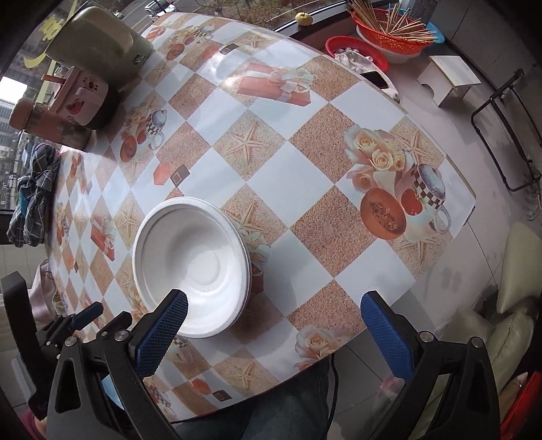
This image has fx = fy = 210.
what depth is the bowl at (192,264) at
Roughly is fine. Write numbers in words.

Twenty-two centimetres

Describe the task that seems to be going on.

Apparently reaching for or placing a bowl.

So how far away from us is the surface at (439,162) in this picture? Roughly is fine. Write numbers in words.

Sixteen centimetres

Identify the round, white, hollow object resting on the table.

It is an empty white bowl.

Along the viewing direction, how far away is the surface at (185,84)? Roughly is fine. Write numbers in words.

Twenty-three centimetres

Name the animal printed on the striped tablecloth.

Starfish, but the tablecloth is checkered, not striped.

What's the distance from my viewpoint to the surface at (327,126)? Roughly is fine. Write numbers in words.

Nineteen centimetres

